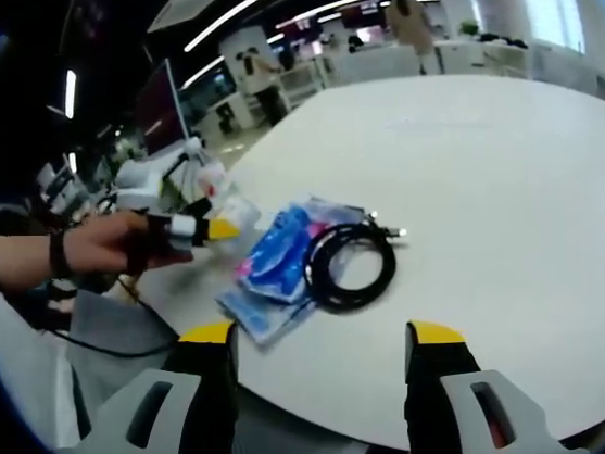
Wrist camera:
Q1. Depth estimate for the blue packet at (279,259), please.
1) 27.2 cm 2) 18.5 cm 3) 12.6 cm
A1. 1)

Q2. Determine the additional camera distance of the surface at (202,306) over the surface at (131,168).
1) 7.0 cm 2) 13.9 cm
A2. 1)

Q3. Is the pale cup at (235,211) more distant from the camera than 52 cm?
1) Yes 2) No
A3. 2)

Q4. Q: distance between the pale cup at (235,211) and the blue packet at (279,259)?
1) 2.8 cm 2) 10.5 cm 3) 5.4 cm
A4. 2)

Q5. Measure the straight-line distance from the wide tabletop at (499,163) to the surface at (320,101).
1) 80.5 cm 2) 303.8 cm 3) 156.4 cm
A5. 1)

Q6. please estimate depth for the wide tabletop at (499,163)
1) 27.2 cm 2) 12.5 cm
A6. 1)

Q7. how about the surface at (318,50), is it farther than 200 cm from the camera
1) No 2) Yes
A7. 2)

